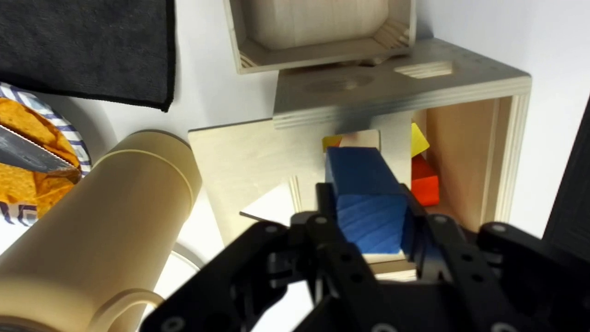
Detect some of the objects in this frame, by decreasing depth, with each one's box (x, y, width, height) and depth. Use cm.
white plate: [142, 245, 59, 76], 41.9 cm
striped plate: [0, 83, 91, 143], 34.7 cm
black cloth: [0, 0, 176, 112], 30.0 cm
wooden box: [225, 0, 191, 73], 29.7 cm
red block: [411, 154, 29, 53], 29.0 cm
wooden box: [189, 39, 342, 205], 23.1 cm
beige pitcher: [0, 131, 201, 201], 20.2 cm

